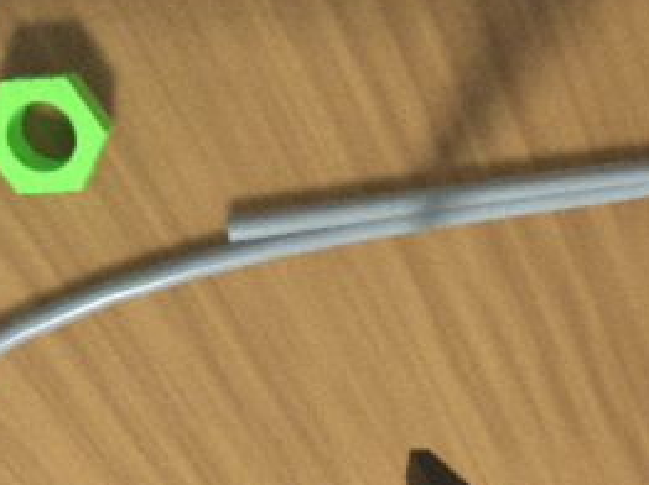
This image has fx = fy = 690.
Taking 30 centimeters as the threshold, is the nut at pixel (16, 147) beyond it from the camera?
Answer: No.
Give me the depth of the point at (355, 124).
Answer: The point at (355, 124) sits about 17.7 centimeters away.
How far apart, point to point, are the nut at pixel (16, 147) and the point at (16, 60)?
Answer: About 2.1 centimeters apart.
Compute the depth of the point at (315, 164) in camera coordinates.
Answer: Somewhere near 17.9 centimeters.
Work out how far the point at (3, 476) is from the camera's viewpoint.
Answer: It's about 19.4 centimeters away.
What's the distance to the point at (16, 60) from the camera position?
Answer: It's 15.9 centimeters away.
